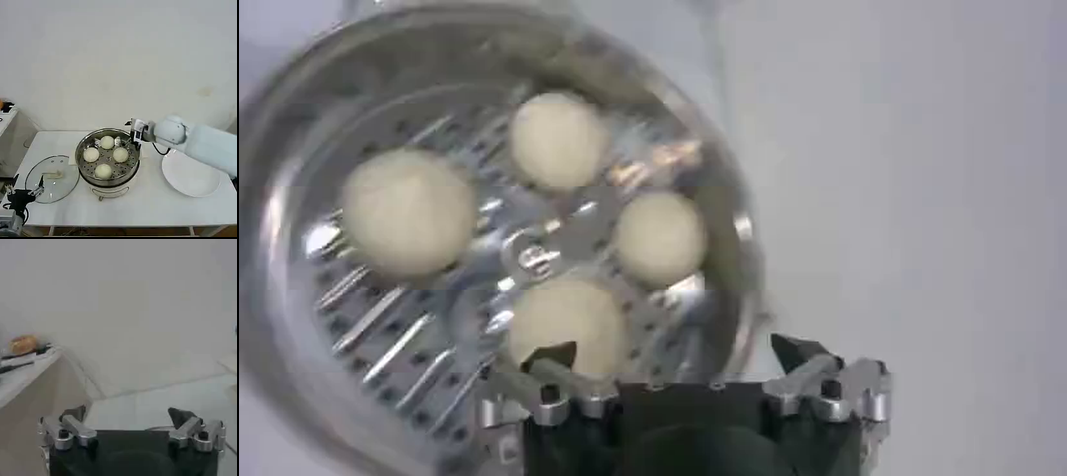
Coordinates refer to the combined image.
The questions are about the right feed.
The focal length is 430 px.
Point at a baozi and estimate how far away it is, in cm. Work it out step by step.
Location: (661, 237)
Edge pixels: (640, 197), (680, 279)
Span in pixels = √((680 − 640)² + (279 − 197)²) = 91 px
True span ≈ 7.2 cm
Depth = focal length × true span ÷ span in pixels = 430 × 7.2 ÷ 91 = 34.0 cm
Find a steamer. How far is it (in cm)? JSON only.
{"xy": [317, 155], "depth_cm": 25.5}
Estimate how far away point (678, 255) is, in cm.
32.8
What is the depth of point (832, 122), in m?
0.510
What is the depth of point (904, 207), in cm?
42.8
